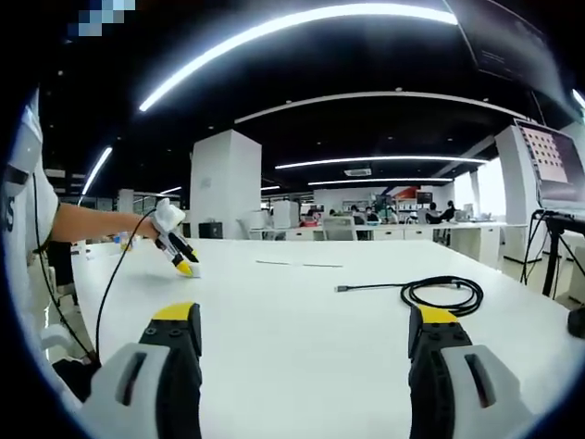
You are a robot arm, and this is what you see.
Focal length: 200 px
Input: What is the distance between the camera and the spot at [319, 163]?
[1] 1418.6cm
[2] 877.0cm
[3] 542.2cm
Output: [3] 542.2cm
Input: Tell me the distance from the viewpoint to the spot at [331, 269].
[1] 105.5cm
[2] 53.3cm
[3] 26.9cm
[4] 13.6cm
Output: [2] 53.3cm
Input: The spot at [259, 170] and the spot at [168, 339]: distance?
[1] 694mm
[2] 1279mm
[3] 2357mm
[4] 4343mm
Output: [4] 4343mm
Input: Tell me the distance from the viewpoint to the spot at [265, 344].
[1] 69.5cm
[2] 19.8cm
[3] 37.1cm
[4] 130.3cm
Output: [2] 19.8cm
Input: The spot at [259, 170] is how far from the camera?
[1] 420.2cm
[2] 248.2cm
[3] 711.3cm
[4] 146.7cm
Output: [1] 420.2cm
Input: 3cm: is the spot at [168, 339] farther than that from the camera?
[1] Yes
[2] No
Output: [1] Yes
